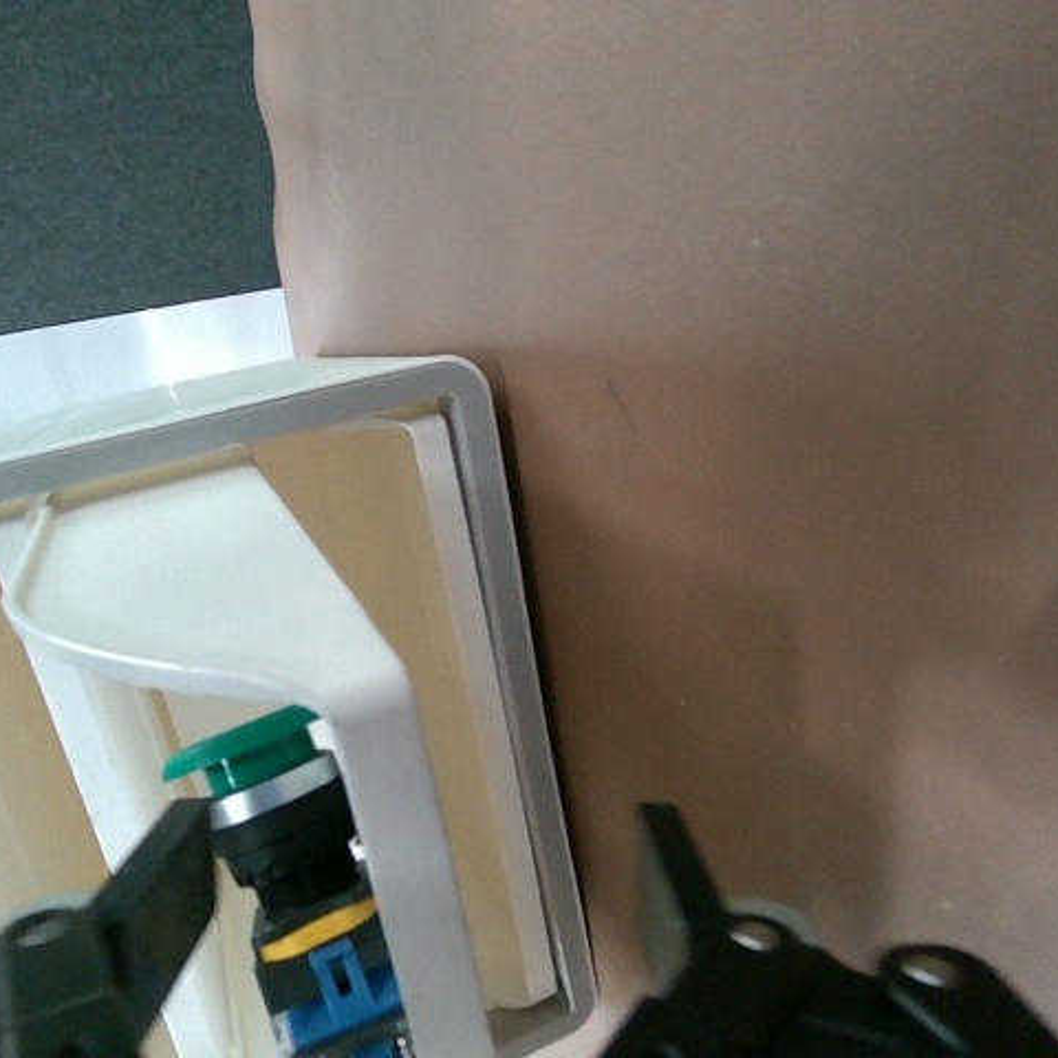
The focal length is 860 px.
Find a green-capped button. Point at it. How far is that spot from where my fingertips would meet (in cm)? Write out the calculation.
Where the fingertips would meet: pixel (422, 861), depth ≈ 16.4 cm
Green-capped button: pixel (265, 748), depth ≈ 18.1 cm
Forward = object depth − fingertip depth = 18.1 − 16.4 = 1.7 cm
Right of the fingertips ≈ -3.4 cm
Down from the fingertips ≈ -1.8 cm
Total distance = √(forward² + right² + down²) = √(1.7² + (-3.4)² + (-1.8)²) = 4.2 cm
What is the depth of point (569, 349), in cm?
23.4
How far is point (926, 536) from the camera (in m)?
0.132
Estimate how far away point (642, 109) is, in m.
0.174
